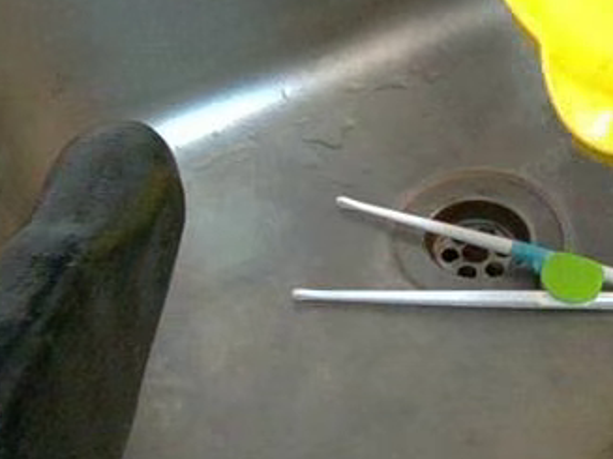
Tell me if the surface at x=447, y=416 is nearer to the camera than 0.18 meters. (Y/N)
N
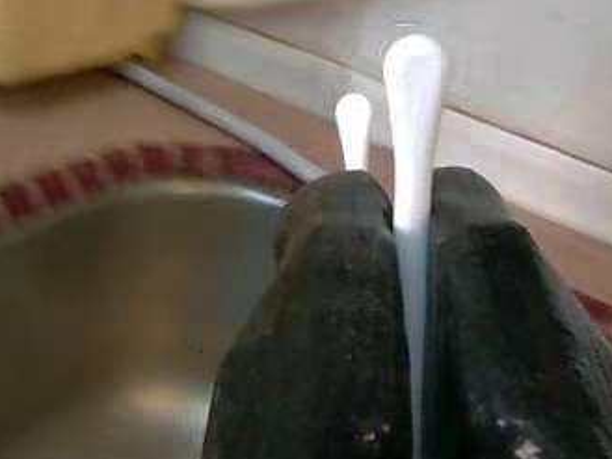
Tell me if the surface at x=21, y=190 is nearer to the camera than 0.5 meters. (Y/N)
Y
